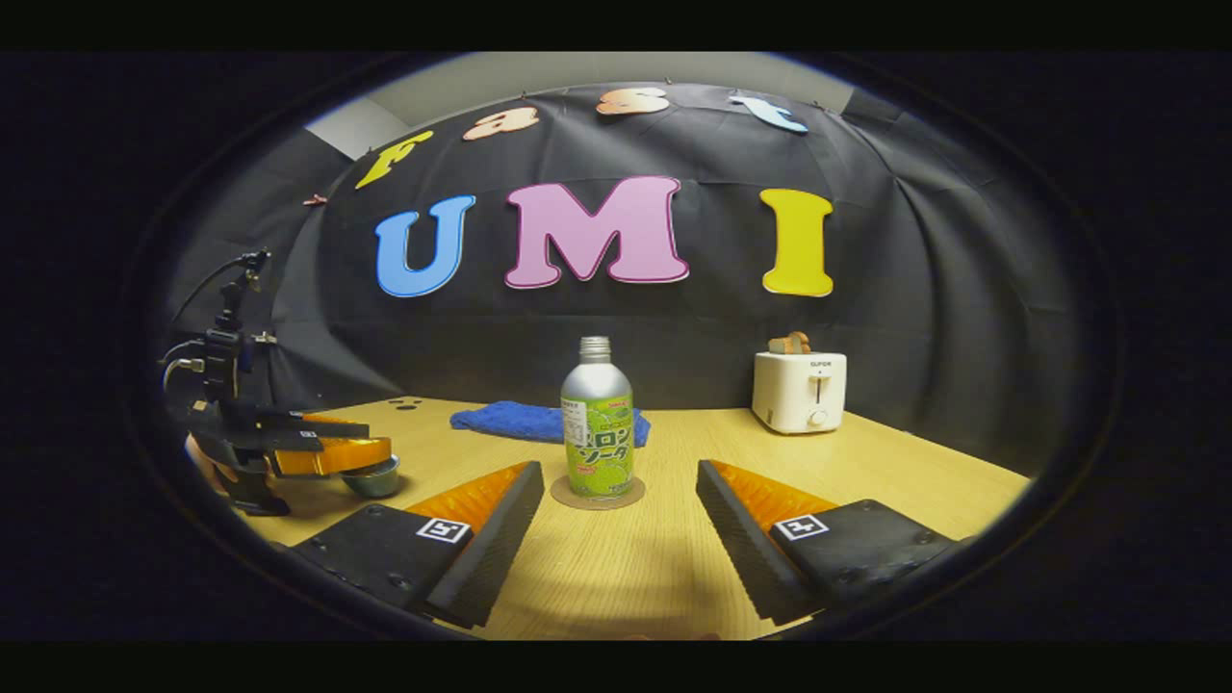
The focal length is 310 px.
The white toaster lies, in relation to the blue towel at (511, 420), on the right side of it in the image.
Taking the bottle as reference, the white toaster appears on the right side in the photo.
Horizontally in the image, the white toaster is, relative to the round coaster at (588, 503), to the right.
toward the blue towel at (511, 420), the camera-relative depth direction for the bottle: farther
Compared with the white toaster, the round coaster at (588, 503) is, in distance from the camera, closer.
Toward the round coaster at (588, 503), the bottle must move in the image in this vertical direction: down.
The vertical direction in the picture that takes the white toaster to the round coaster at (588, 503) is down.
